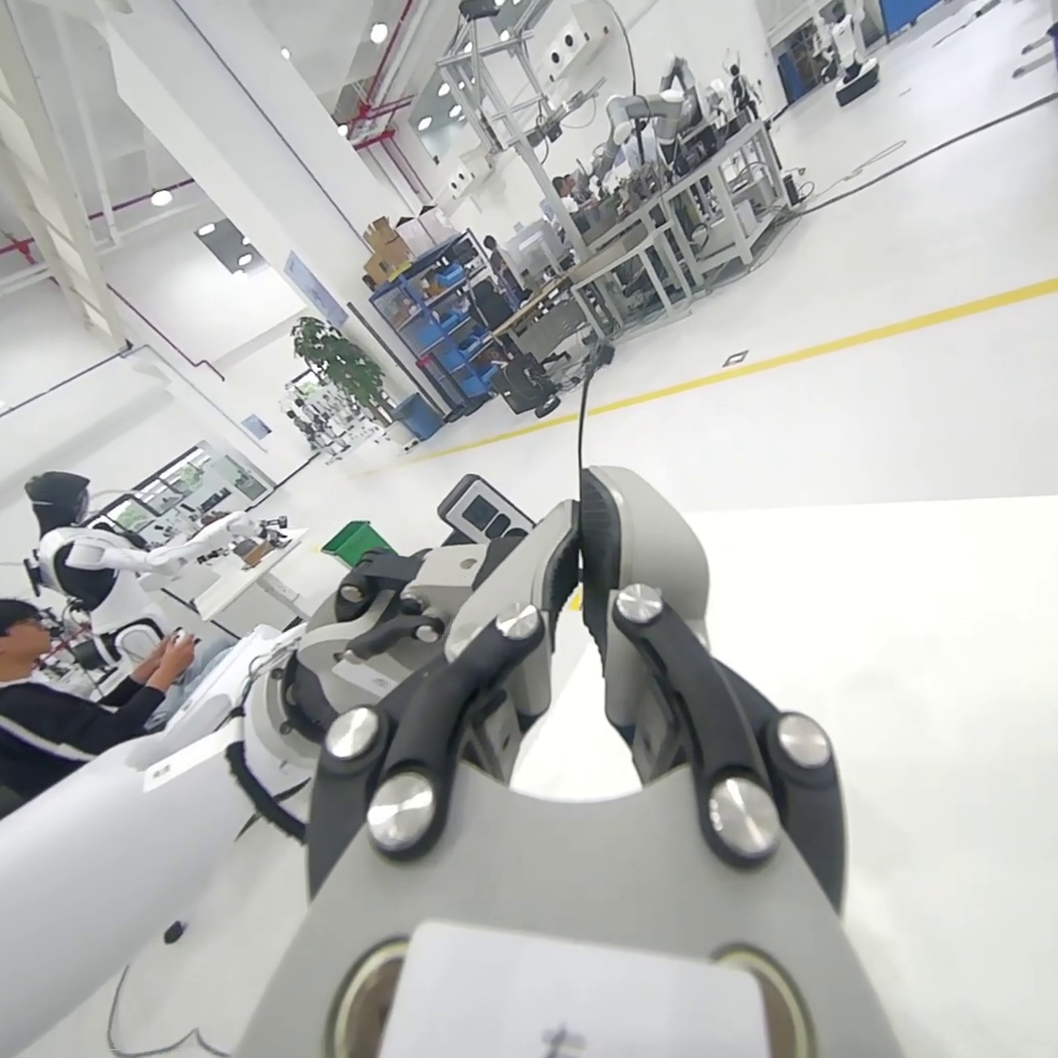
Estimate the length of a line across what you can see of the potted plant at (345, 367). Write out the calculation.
True span ≈ 122.7 cm
Endpoints: (293, 326), (384, 397)
Apparent span = √((384 - 293)² + (397 - 326)²) = 115 px
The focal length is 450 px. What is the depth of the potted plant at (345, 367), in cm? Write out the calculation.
Depth = focal length · true span / apparent span = 450 · 122.7 / 115 = 480.1 cm
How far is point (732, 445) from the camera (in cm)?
191.5
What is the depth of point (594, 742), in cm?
43.0
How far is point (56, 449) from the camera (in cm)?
524.9
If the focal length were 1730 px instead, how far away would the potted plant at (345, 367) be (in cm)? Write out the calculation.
Depth = focal length · true span / apparent span = 1730 · 122.7 / 115 = 1845.8 cm
